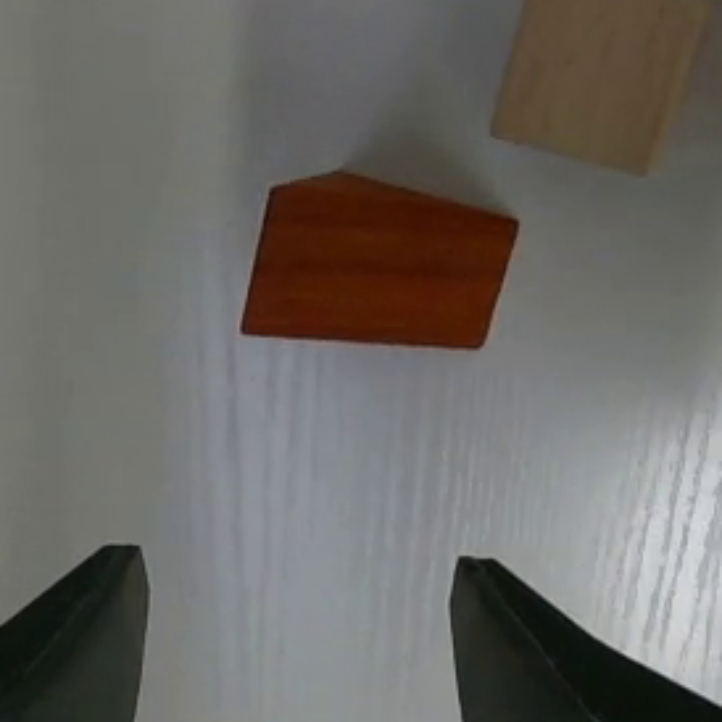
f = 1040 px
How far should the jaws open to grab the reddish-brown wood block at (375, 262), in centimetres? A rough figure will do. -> 3 centimetres.
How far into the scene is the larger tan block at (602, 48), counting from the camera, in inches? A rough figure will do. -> 7 inches.
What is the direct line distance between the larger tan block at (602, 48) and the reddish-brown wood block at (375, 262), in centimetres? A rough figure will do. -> 6 centimetres.
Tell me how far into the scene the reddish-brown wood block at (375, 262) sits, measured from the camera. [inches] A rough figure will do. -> 8 inches.
